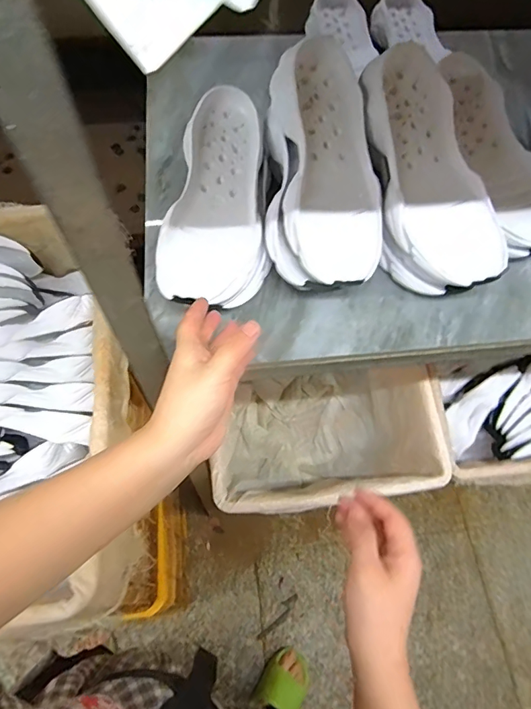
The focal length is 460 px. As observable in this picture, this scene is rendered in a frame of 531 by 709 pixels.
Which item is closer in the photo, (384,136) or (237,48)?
(384,136)

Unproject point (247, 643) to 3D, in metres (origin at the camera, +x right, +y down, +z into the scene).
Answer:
(-0.047, 0.740, 1.169)

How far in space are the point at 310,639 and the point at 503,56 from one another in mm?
1323

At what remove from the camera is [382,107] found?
508mm

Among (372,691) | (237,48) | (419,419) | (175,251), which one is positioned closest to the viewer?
(372,691)

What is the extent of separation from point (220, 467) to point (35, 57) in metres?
0.760

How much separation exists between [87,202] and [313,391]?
107.2 centimetres

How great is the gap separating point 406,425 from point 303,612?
60.1 cm

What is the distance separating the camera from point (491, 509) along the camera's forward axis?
133.9 cm

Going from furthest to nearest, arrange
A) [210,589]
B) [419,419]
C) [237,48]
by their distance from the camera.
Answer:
[210,589] > [419,419] > [237,48]

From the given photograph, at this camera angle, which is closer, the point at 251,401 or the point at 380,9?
the point at 380,9

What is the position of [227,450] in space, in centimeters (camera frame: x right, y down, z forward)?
(-7.6, 19.1, 91.0)

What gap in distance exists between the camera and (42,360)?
76.8 centimetres

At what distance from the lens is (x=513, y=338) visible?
0.518 m

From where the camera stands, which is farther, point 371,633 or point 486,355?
point 486,355

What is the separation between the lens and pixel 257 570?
1250 millimetres

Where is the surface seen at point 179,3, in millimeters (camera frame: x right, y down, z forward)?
(-34, -140, 181)

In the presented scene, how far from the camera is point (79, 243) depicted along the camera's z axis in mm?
295

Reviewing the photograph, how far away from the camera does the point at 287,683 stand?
1.122 meters

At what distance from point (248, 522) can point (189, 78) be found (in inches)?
42.60

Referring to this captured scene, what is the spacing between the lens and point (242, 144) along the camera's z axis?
55.4 centimetres

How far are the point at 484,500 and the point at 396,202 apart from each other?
1.154m

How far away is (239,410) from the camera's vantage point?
123.5cm
